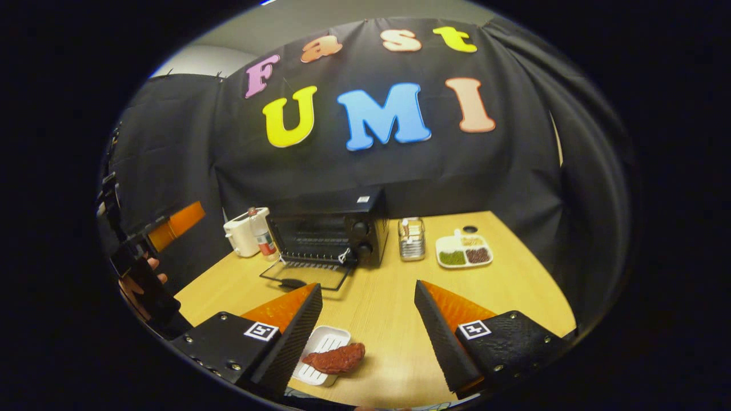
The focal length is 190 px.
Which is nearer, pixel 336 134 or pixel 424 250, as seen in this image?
pixel 424 250

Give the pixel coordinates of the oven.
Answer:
(328, 228)

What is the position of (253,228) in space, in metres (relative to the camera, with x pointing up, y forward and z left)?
(-0.069, 0.511, 0.370)

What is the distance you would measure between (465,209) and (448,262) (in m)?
0.365

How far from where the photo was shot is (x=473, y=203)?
664mm

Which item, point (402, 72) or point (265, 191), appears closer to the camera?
point (402, 72)

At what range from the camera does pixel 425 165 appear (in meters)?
0.663

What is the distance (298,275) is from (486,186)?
2.514 feet

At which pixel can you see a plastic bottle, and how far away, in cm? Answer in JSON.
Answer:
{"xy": [261, 235], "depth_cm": 52.1}

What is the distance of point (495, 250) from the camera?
416 millimetres

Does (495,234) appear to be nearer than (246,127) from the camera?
Yes

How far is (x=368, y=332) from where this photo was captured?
26.4 centimetres

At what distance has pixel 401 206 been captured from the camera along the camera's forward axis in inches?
28.84

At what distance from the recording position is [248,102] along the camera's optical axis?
704mm

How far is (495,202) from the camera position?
63.8 cm

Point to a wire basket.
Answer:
[411, 238]

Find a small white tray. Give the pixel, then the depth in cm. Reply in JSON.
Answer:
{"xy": [325, 341], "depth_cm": 24.6}

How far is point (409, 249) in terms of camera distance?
0.467 metres

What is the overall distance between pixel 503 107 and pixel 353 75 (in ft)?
2.169

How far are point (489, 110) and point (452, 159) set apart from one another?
313mm

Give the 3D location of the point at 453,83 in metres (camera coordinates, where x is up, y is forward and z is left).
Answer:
(0.589, 0.519, -0.352)
